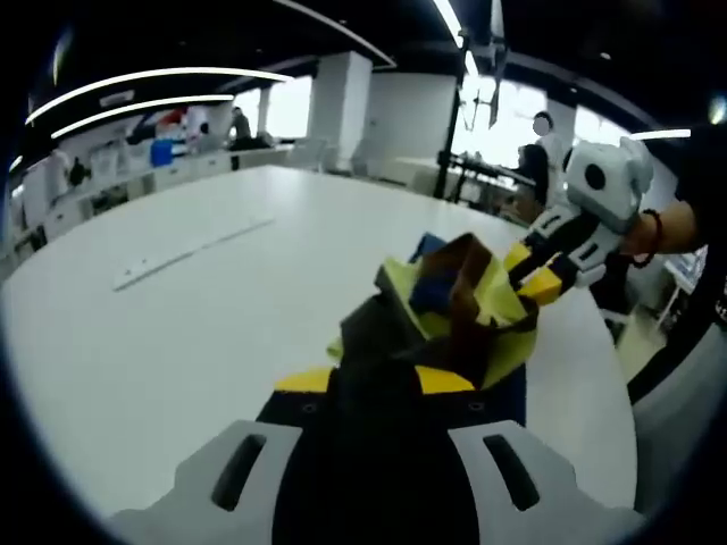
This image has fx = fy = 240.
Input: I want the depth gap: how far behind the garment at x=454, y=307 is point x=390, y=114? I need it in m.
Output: 3.82
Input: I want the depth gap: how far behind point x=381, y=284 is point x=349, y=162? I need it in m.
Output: 3.33
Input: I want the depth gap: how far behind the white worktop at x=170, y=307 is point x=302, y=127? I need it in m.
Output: 3.96
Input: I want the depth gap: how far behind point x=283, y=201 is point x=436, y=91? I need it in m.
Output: 2.95
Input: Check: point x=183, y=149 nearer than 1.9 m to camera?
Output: No.
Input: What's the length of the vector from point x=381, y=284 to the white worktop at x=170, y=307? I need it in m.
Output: 0.21
